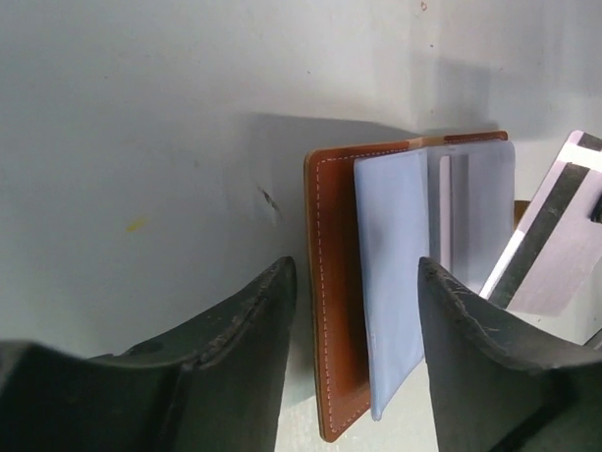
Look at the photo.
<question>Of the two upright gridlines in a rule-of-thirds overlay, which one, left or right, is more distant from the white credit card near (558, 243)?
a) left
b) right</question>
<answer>a</answer>
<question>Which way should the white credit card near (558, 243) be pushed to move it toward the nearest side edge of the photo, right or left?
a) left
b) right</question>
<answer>b</answer>
